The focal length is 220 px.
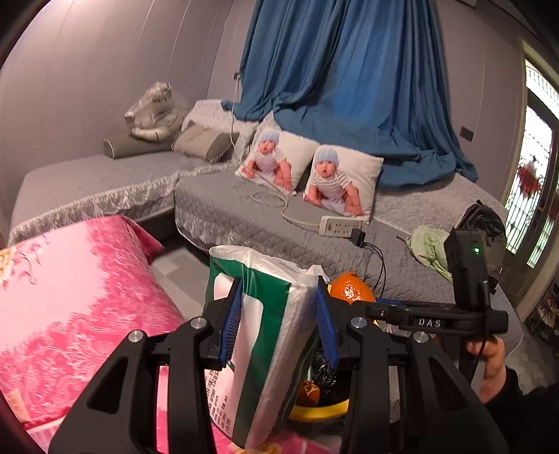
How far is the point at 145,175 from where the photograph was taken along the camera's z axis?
1002 mm

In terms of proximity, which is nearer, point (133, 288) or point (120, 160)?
point (133, 288)

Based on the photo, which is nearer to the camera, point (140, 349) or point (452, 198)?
point (140, 349)

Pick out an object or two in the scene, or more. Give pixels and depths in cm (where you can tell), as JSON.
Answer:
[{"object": "peel", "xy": [349, 288], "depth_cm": 23.3}, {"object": "pink floral cloth", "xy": [70, 286]}]

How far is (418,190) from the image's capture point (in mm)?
1068

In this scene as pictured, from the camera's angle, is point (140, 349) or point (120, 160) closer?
point (140, 349)

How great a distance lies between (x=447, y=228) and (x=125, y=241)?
147.8cm

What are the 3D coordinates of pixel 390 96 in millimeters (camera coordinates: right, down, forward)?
(763, -903, 1136)

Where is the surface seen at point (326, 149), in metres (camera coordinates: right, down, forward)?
(0.271, -0.445, 1.167)

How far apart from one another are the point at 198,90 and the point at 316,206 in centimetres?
187.3

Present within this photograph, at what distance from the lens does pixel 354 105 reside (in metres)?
1.301

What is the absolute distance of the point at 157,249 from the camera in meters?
0.533

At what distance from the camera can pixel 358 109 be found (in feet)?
4.262

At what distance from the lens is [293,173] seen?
1.187 m

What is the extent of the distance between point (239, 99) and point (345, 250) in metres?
1.684

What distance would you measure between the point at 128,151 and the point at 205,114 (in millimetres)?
744

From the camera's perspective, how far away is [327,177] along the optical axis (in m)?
1.107

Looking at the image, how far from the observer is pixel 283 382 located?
0.323 ft
